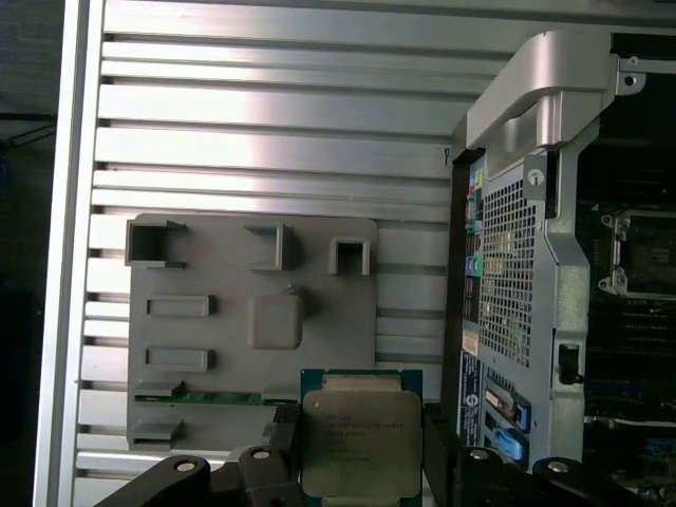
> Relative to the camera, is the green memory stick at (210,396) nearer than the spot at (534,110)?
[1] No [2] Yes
1
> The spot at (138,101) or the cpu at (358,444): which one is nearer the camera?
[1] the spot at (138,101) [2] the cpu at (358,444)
2
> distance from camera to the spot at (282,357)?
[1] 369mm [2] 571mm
1
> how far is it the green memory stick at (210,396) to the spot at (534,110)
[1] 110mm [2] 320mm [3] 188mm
2
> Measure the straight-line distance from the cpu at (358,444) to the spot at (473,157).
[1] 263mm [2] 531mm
1
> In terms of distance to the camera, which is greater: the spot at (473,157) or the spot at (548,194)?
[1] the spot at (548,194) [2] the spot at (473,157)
2
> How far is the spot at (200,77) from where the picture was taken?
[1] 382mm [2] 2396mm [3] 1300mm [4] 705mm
1
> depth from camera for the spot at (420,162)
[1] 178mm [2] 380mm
2
